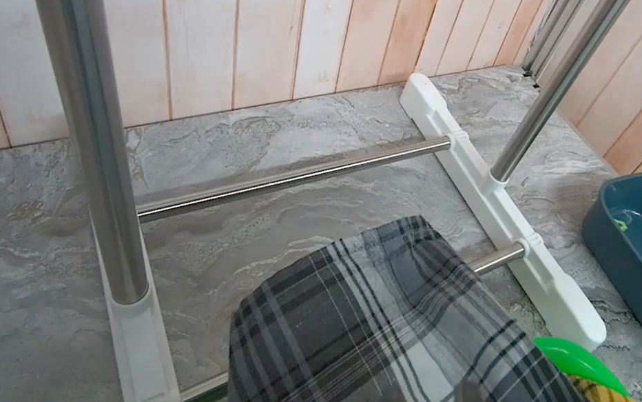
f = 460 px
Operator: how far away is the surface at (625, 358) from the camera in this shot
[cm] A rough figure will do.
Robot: 45 cm
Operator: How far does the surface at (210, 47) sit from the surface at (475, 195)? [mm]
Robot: 328 mm
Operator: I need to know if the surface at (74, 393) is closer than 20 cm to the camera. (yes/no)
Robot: No
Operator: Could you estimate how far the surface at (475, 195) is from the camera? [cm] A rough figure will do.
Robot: 52 cm
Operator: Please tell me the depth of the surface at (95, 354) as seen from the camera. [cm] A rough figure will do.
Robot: 41 cm
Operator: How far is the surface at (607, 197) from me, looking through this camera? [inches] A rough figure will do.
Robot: 22 in
